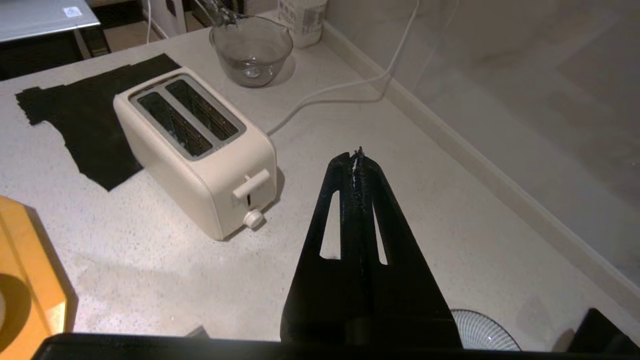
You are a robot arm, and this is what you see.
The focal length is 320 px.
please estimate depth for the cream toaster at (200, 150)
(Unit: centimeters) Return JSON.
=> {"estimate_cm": 40.8}
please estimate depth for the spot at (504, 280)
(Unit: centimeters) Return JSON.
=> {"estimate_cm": 56.9}
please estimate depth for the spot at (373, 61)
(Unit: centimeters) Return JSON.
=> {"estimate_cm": 77.3}
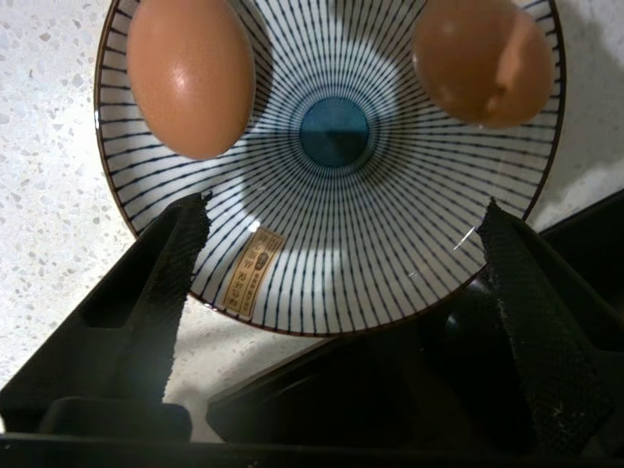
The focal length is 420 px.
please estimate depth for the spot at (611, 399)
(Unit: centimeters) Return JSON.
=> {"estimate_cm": 7.0}
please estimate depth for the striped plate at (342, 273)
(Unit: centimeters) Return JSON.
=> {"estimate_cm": 19.7}
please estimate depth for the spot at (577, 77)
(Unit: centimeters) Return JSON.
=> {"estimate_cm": 19.5}
